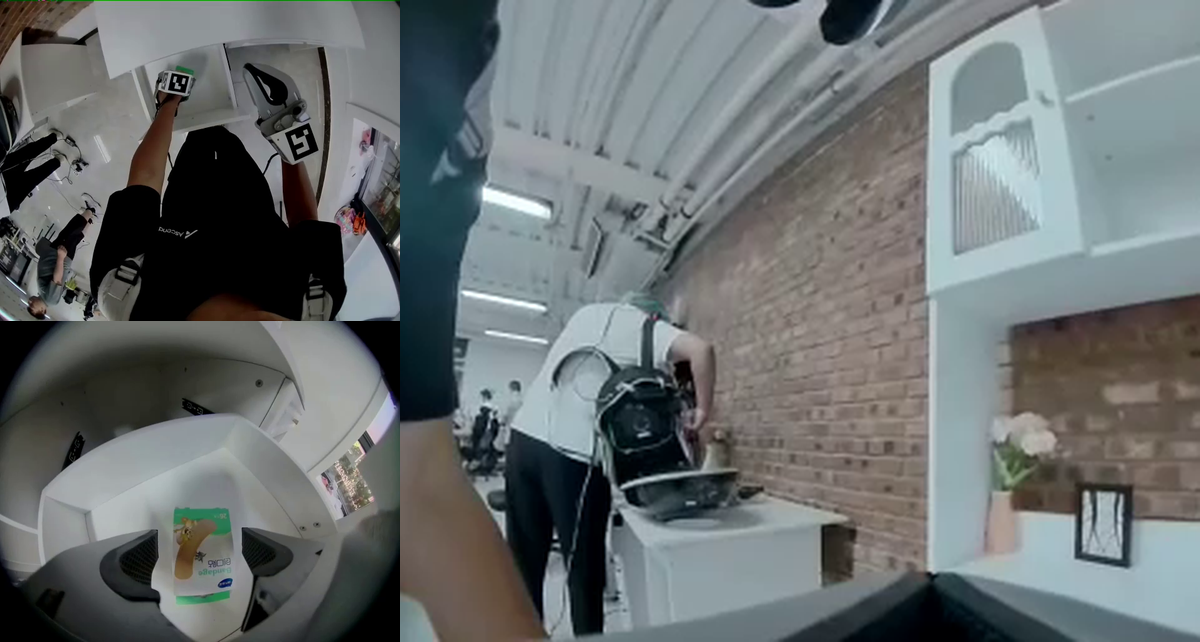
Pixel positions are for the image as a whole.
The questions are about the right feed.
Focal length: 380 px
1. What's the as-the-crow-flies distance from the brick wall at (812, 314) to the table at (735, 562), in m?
0.998
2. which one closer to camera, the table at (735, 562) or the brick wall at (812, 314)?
table
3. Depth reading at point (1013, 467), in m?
0.623
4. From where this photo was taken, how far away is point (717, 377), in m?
2.390
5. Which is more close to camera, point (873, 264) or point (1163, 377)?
point (1163, 377)
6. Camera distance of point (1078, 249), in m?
0.445
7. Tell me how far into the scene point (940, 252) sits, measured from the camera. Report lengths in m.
0.683
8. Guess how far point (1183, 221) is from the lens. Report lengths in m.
0.480
